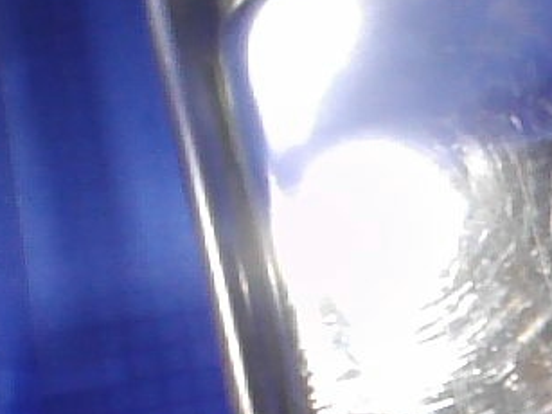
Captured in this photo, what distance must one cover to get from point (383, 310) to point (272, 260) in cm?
5.8

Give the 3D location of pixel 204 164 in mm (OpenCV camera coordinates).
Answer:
(-10, -6, 120)

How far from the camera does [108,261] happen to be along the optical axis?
2.170 feet

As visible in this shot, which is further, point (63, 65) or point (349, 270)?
point (63, 65)

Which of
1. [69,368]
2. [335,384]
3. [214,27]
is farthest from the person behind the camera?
[69,368]

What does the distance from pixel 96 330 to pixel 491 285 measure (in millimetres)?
497

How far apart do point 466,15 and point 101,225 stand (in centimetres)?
54.3

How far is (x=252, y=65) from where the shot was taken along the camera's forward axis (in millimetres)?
141

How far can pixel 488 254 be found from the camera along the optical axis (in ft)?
0.63

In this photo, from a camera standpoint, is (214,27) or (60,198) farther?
(60,198)

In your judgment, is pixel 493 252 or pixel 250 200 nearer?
pixel 250 200

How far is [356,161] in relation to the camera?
19.4cm

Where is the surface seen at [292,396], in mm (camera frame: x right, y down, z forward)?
(2, 26, 119)

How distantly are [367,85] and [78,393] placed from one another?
1.688 feet

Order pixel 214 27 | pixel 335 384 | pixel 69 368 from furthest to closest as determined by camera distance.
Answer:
pixel 69 368 > pixel 335 384 > pixel 214 27

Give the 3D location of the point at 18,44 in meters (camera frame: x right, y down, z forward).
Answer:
(-0.202, -0.128, 0.702)

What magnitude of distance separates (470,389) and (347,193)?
4.8 cm

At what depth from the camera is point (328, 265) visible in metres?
0.19

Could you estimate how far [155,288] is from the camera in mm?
656

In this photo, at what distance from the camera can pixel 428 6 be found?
0.480ft

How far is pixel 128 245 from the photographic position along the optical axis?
2.179 feet

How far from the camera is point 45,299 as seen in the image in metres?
0.65

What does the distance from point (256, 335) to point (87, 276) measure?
560 mm
